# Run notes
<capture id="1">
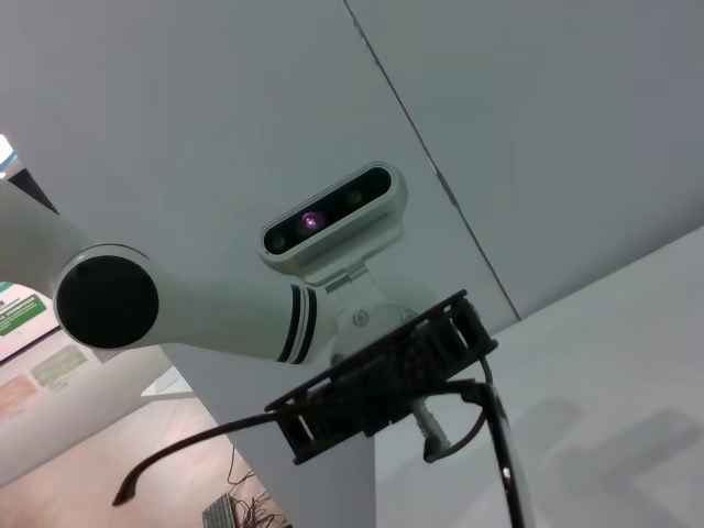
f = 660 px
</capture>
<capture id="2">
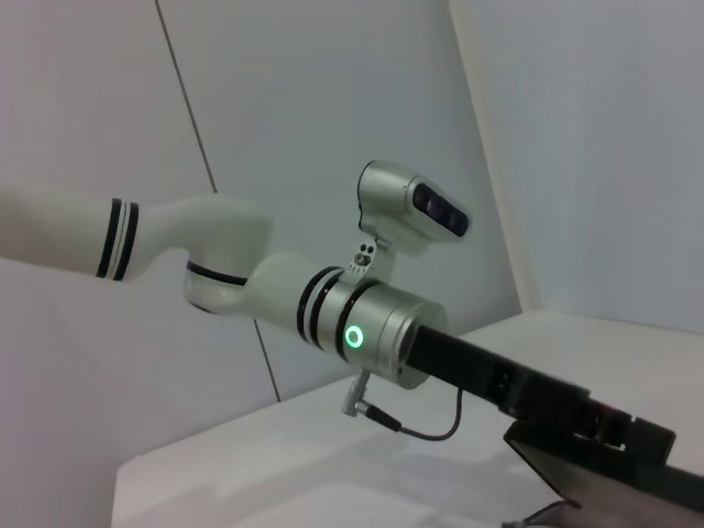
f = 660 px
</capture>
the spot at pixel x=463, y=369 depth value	15.3 inches
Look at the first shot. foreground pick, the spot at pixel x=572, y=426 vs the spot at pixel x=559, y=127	the spot at pixel x=572, y=426
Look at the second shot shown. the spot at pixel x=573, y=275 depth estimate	33.5 inches
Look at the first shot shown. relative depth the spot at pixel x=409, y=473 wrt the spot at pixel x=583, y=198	-4.8 inches
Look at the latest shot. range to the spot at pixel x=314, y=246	33.0 inches
